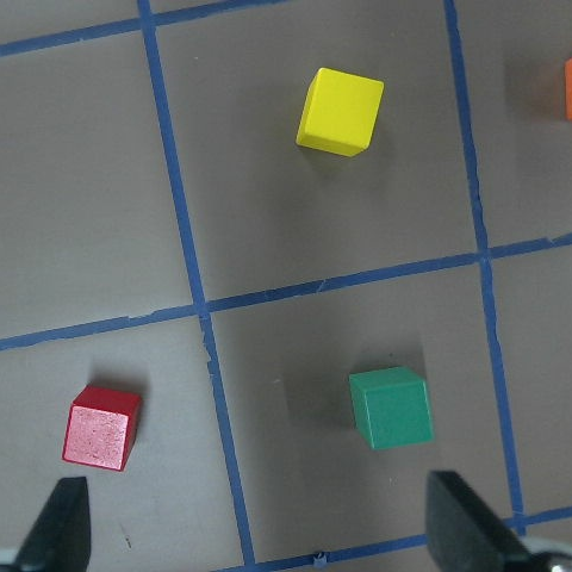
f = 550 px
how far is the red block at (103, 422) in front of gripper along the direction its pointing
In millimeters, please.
approx. 256 mm

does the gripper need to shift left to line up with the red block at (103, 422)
yes

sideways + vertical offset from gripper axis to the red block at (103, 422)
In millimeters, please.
97 mm to the left; 75 mm down

